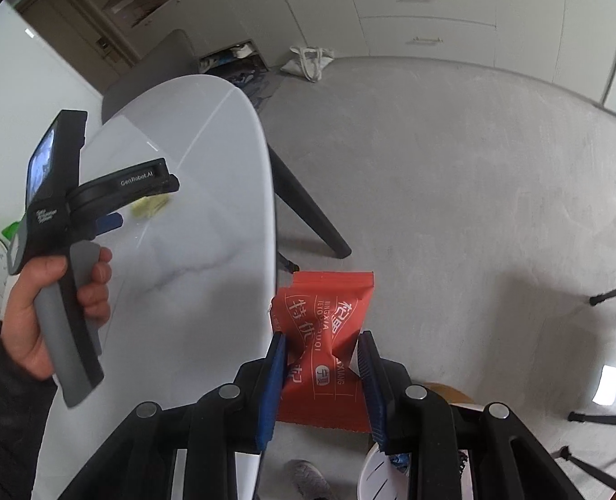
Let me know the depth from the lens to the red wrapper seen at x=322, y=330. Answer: ~0.110 m
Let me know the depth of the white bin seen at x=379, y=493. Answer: ~0.320 m
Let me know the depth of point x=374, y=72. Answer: ~1.407 m
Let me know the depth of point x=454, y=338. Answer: ~0.765 m
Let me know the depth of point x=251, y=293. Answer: ~0.211 m
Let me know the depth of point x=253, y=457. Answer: ~0.160 m
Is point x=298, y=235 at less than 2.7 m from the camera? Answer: Yep
